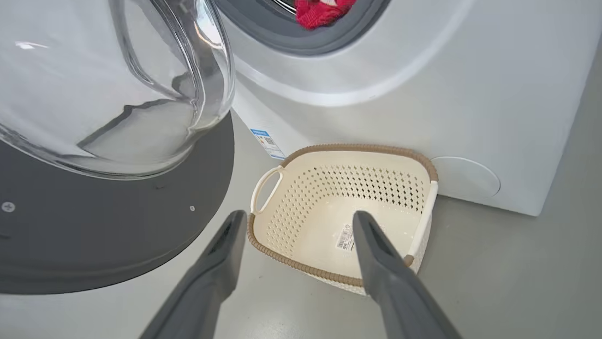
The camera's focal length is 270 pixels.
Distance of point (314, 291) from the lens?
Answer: The depth is 47.4 cm.
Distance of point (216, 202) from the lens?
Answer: The depth is 37.8 cm.
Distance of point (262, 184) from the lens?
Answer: The depth is 48.9 cm.
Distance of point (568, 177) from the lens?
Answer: The depth is 41.0 cm.
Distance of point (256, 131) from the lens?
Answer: The depth is 66.6 cm.
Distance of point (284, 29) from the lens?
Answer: The depth is 41.5 cm.
